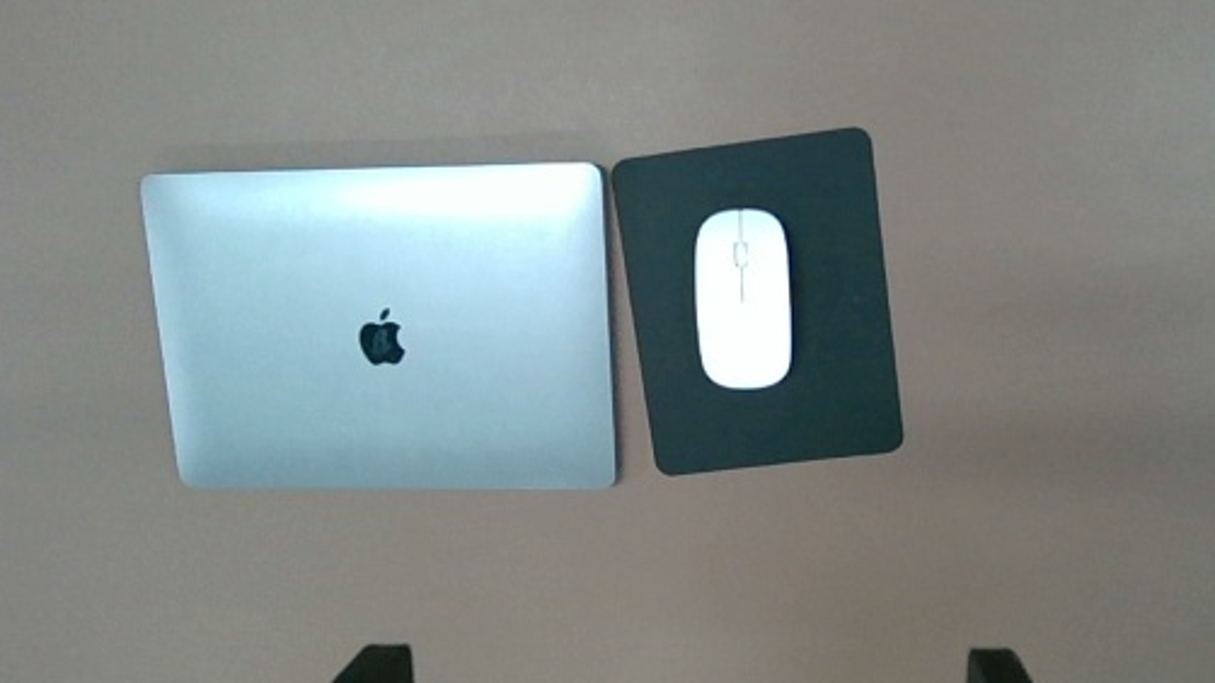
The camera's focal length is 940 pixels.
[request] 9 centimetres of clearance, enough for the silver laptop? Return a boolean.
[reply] False
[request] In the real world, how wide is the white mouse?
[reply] Around 5.8 centimetres.
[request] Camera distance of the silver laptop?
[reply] Around 61.1 centimetres.
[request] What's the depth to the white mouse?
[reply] Around 57.6 centimetres.
